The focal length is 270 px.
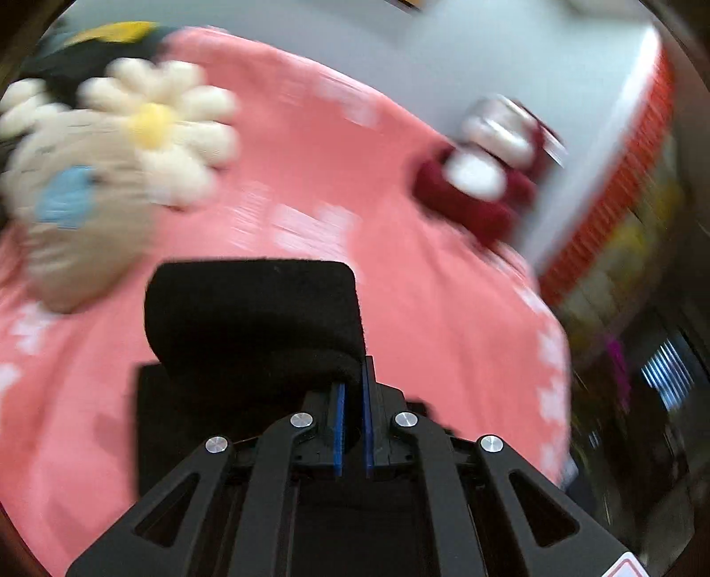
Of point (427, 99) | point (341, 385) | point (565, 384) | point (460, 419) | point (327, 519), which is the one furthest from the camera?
point (427, 99)

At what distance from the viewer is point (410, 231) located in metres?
0.836

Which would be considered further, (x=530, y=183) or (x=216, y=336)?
(x=530, y=183)

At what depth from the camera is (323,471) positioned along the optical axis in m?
0.061

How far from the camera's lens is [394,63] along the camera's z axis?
77.2cm

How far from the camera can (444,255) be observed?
0.786m

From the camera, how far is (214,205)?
0.603 meters

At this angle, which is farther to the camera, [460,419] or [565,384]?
[565,384]

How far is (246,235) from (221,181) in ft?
0.727

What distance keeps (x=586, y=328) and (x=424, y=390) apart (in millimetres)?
1328

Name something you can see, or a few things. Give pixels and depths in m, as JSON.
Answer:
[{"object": "daisy plush", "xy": [155, 133], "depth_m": 0.456}, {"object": "pink blanket", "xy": [399, 310], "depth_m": 0.650}]

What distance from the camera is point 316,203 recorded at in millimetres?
754

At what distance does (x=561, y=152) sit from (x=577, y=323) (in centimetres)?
88.3

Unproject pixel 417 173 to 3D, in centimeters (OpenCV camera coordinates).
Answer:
(21.2, -42.4, 86.4)

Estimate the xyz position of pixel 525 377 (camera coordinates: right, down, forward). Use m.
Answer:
(0.408, 0.195, 0.550)

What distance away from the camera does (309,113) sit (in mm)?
715

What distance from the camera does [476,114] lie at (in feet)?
2.911

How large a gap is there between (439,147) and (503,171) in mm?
267
